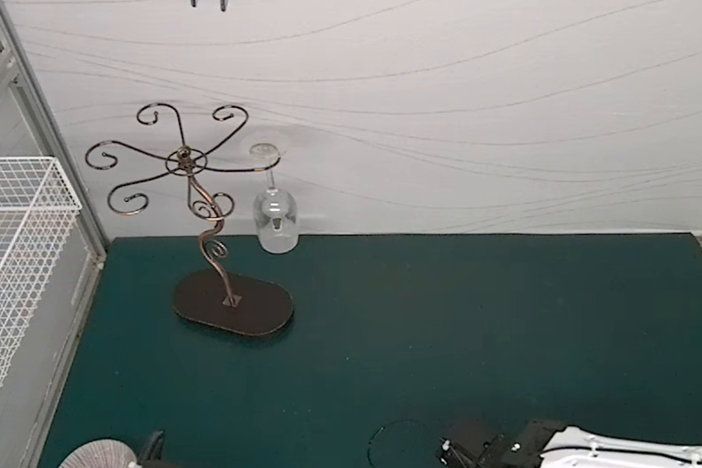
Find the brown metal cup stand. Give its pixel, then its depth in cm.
(218, 300), 111.6 cm
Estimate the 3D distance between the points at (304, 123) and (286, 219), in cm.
20.2
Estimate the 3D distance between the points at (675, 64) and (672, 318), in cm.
42.2
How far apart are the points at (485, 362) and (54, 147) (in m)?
0.793
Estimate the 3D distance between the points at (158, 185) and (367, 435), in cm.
42.4
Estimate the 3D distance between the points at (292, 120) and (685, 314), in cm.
75.9
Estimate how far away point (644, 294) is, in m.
1.163
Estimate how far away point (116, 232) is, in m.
1.250
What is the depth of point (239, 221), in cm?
97.6
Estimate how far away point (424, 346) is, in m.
1.095
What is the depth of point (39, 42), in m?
0.963
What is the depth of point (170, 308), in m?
1.121
